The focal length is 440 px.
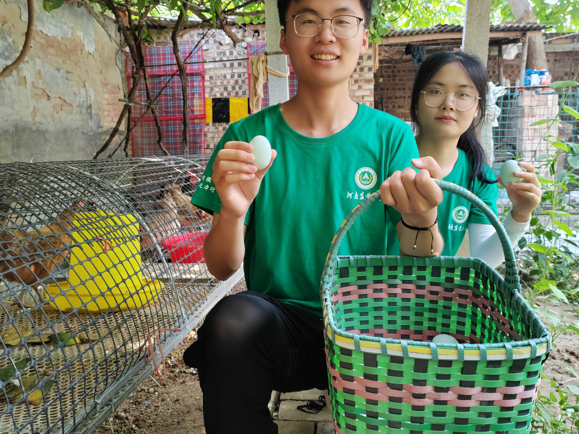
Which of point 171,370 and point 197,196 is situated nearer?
point 197,196

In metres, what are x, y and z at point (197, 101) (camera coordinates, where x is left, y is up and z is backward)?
(1.71, 2.14, -8.19)

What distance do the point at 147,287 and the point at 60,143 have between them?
16.2 ft

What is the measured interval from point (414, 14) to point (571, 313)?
8.25 meters

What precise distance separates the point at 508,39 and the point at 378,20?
13.1 ft

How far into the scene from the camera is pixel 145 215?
105 inches

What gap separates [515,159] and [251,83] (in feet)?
8.18

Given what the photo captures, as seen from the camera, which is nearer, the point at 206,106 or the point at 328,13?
the point at 328,13

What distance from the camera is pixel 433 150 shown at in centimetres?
190

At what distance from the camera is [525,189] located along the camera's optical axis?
1514 millimetres

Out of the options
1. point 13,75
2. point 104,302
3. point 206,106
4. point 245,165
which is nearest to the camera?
point 245,165

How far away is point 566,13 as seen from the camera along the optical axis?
7.48 metres

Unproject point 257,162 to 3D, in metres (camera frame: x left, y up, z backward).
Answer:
(0.09, 0.14, -1.17)

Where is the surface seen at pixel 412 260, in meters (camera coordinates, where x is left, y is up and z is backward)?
(-0.36, -0.13, -1.30)

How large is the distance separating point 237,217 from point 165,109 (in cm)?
777

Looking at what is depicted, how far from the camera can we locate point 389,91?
31.7ft

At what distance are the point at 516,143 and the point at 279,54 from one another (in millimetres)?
2963

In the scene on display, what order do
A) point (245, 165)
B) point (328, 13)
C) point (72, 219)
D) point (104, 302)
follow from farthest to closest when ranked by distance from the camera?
point (104, 302) > point (72, 219) > point (328, 13) > point (245, 165)

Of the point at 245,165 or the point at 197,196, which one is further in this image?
the point at 197,196

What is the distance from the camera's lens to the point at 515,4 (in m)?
8.80

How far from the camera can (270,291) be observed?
4.87 ft

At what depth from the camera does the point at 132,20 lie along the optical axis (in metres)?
5.04

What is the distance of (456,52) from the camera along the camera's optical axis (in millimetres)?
1906
